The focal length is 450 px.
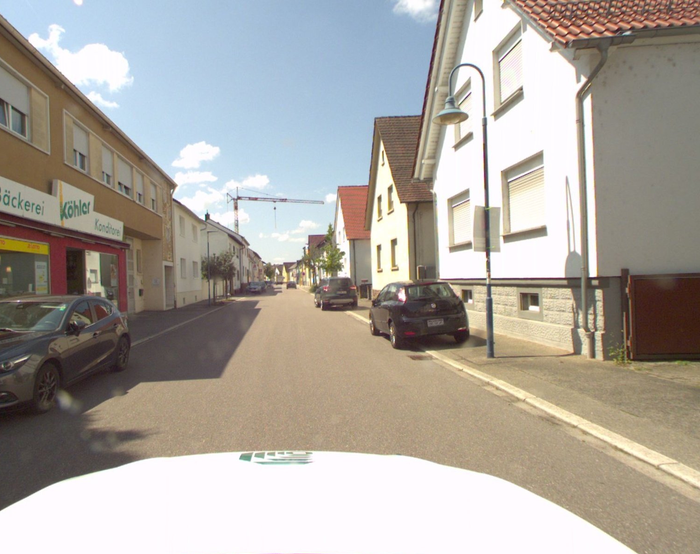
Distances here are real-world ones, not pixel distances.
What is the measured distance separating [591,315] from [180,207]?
2454 centimetres

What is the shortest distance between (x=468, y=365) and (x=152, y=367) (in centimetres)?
566

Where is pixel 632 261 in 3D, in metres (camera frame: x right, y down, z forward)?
(4.47, -0.24, 8.32)

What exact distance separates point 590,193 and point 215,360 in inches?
283

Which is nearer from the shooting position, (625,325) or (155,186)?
(625,325)

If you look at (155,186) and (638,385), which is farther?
(155,186)

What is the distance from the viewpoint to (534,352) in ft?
29.9

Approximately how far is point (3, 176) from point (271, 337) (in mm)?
7627

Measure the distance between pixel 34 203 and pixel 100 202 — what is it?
505 cm

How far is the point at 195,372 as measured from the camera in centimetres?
741

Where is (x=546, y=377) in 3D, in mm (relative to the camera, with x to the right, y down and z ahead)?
(2730, 1435, 7105)

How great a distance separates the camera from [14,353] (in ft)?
15.4

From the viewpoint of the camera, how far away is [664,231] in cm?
841

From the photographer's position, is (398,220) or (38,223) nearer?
(38,223)

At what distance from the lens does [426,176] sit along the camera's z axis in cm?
1644

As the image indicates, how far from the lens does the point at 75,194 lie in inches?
490

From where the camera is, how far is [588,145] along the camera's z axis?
838 centimetres

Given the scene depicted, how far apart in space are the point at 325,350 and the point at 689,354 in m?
6.12

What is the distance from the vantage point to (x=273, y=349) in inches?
389

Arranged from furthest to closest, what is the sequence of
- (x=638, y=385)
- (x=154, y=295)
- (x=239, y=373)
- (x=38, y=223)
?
1. (x=154, y=295)
2. (x=38, y=223)
3. (x=239, y=373)
4. (x=638, y=385)

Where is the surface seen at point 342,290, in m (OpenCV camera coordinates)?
(-0.60, 0.65, 22.55)

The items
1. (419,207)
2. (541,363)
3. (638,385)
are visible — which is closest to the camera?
(638,385)

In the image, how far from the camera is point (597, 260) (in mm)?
8278
